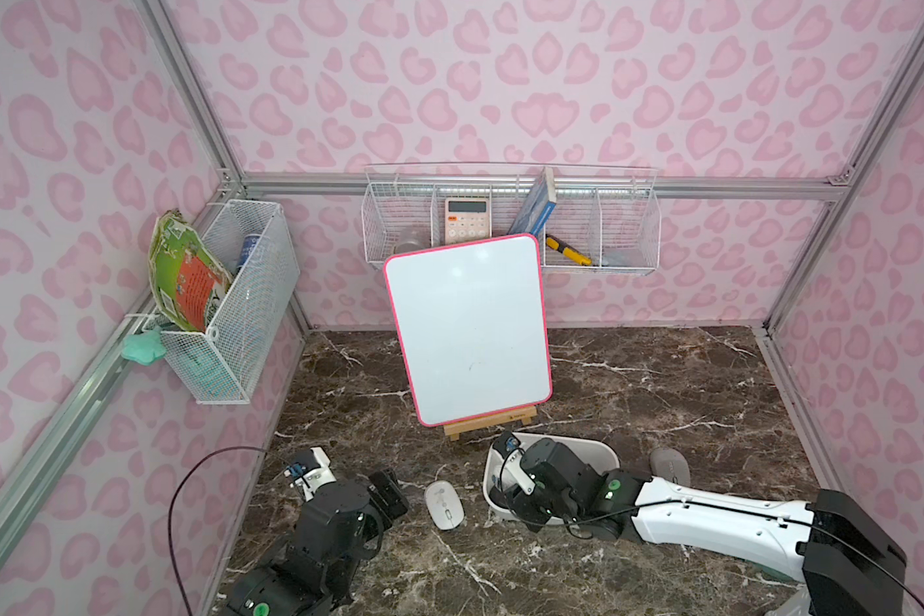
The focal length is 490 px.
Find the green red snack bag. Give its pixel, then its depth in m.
(187, 278), 0.756 m
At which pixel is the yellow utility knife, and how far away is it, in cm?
(571, 253), 99.5 cm
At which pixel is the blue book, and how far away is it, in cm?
(537, 208), 89.2 cm
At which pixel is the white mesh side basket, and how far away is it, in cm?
(225, 364), 74.7 cm
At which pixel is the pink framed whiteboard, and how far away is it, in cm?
(465, 354), 95.6 cm
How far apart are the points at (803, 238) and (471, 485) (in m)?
0.899
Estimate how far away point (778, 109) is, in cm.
88.3
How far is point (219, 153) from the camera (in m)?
0.893
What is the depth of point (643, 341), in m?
1.202
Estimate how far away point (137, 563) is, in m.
0.742
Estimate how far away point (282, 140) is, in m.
0.913
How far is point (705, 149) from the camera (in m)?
0.939
